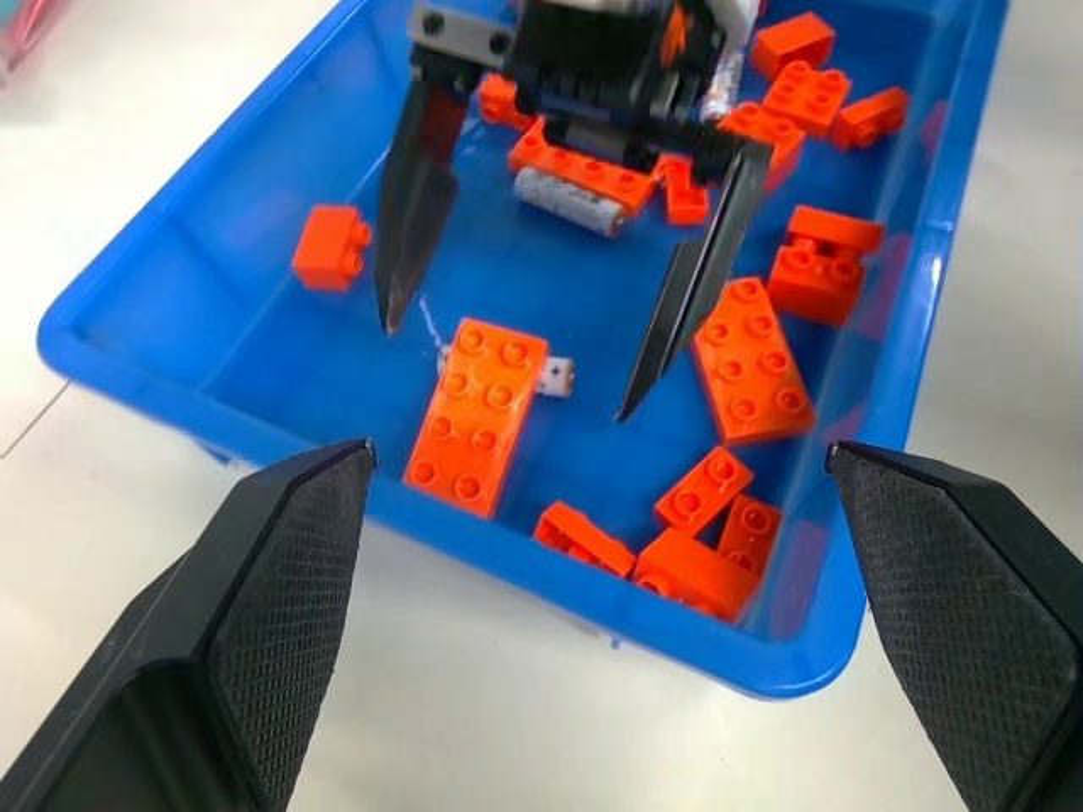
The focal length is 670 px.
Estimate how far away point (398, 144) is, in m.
0.195
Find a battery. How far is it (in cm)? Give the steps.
Location: (562, 198)
Edges: (517, 179), (623, 224)
Apparent size = sqrt((623 - 517)^2 + (224 - 179)^2) = 115 px
Physical size ≈ 4.6 cm
Distance = focal length * physical size / apparent size = 670 * 4.6 / 115 = 26.8 cm
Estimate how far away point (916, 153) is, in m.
0.235
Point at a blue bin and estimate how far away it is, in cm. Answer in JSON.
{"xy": [190, 322], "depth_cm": 22.5}
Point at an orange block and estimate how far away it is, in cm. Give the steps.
Location: (479, 406)
Edges: (432, 400), (519, 430)
Apparent size = sqrt((519 - 432)^2 + (430 - 400)^2) = 92 px
Physical size ≈ 2.9 cm
Distance = focal length * physical size / apparent size = 670 * 2.9 / 92 = 21.1 cm
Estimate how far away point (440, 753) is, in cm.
18.7
